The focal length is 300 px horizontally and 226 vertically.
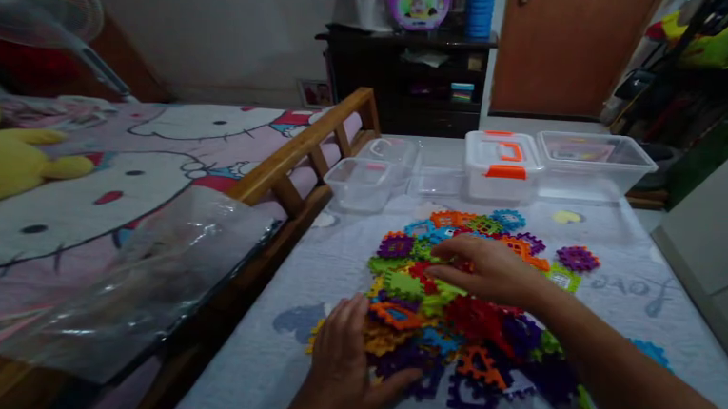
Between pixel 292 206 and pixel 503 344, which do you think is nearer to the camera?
pixel 503 344

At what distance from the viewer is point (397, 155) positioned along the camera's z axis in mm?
626

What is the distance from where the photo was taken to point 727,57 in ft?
2.80

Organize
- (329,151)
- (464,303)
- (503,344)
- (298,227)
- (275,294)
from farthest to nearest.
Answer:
(329,151) > (298,227) > (275,294) > (464,303) > (503,344)

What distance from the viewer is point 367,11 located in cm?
157.1

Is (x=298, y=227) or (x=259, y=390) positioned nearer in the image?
(x=259, y=390)

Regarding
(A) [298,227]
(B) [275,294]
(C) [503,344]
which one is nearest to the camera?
(C) [503,344]

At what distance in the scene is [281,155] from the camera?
64.6 cm

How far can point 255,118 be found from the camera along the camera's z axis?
1173 millimetres

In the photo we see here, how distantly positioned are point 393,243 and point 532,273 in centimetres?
25.7

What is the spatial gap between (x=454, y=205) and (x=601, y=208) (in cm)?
29.8

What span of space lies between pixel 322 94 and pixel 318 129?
2.07m

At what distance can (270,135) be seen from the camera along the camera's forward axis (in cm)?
107.0

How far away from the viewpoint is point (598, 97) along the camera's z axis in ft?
5.79

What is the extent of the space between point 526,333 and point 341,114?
2.578 feet

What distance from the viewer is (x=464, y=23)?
152.1 centimetres

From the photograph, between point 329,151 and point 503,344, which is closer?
point 503,344

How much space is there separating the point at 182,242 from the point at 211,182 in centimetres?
45.8

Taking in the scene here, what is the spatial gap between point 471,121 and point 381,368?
182.6cm

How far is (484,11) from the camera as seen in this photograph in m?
1.32

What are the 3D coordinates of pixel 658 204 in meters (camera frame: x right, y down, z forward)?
(1.448, 0.004, 1.138)

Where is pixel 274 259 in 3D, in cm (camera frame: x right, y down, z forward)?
(-16.1, 14.1, 64.3)

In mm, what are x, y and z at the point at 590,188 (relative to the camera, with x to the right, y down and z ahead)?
(476, -45, 525)
